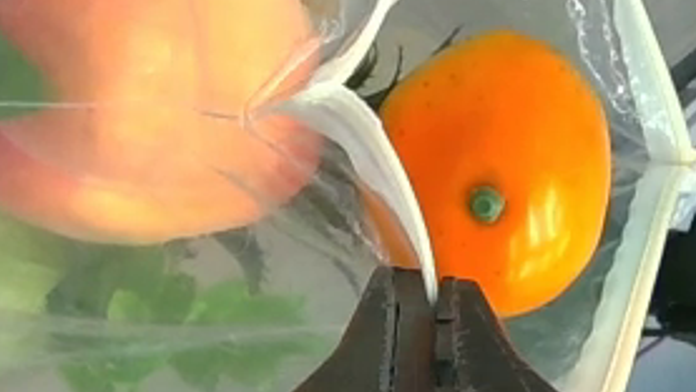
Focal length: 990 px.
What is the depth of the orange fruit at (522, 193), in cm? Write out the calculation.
True span: about 5.8 cm
Edges: (464, 40), (560, 294)
Span in pixels = sqrt((560 - 464)^2 + (294 - 40)^2) = 272 px
Distance = focal length * true span / span in pixels = 990 * 5.8 / 272 = 21.1 cm
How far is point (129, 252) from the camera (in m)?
0.18
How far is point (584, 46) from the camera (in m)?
0.24
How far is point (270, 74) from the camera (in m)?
0.16
